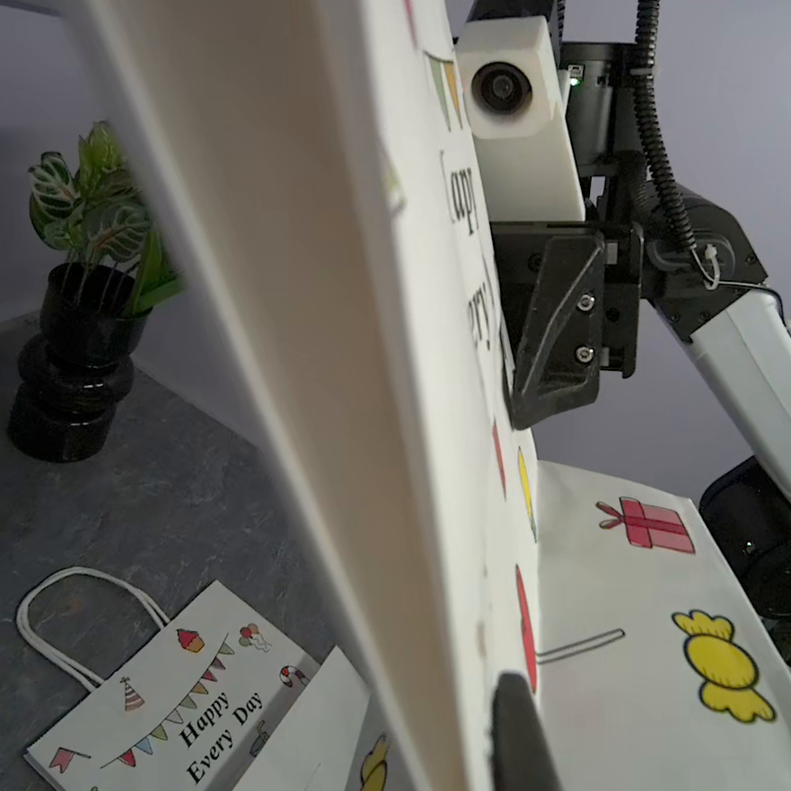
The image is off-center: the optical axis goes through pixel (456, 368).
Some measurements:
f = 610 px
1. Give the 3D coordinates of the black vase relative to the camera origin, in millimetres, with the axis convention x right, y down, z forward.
-387, -5, 594
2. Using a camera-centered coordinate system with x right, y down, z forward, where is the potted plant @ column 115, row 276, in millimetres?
-352, -86, 605
